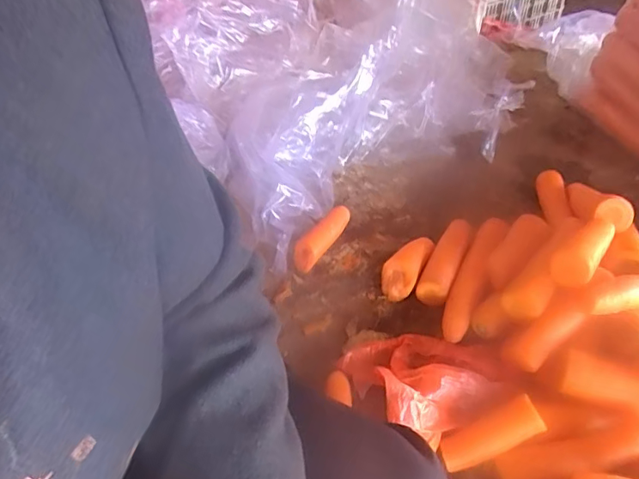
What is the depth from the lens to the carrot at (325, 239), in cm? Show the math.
Edges: (346, 206), (294, 266)
True size across the line of sight ≈ 11.1 cm
Apparent size = √((346 - 294)² + (266 - 206)²) = 79 px
Focal length ≈ 500 px
Distance = focal length × true size / apparent size = 500 × 11.1 / 79 = 70.3 cm
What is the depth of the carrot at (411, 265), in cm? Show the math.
Edges: (421, 237), (389, 301)
True size across the line of sight ≈ 9.3 cm
Apparent size = √((421 - 389)² + (301 - 237)²) = 72 px
Distance = focal length × true size / apparent size = 500 × 9.3 / 72 = 64.6 cm
